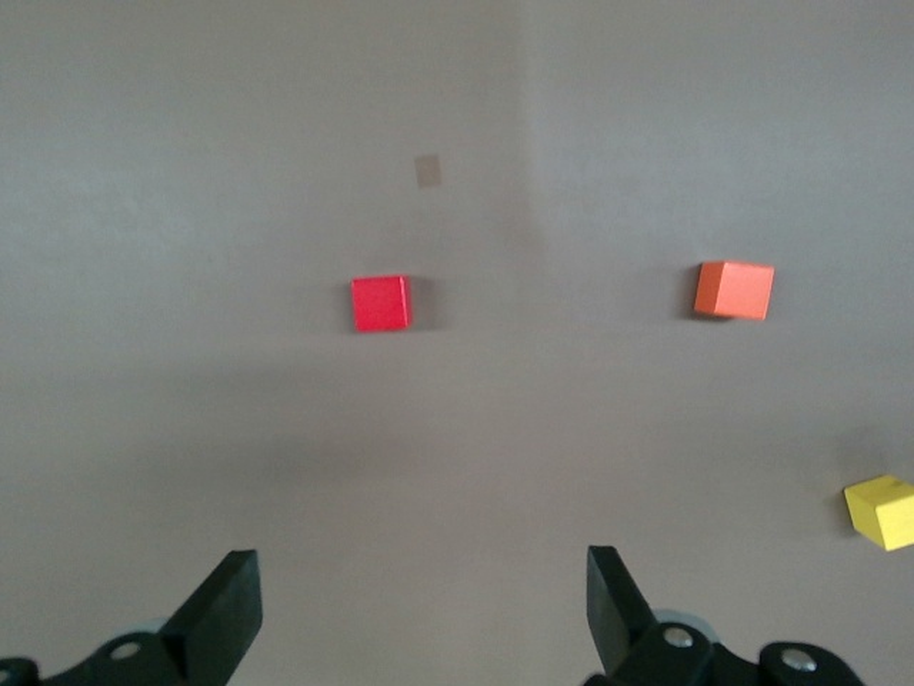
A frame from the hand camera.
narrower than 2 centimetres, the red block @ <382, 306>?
no
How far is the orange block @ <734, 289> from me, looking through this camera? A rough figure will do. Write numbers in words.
fifty centimetres
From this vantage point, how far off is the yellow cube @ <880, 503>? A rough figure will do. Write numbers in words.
fifty-four centimetres
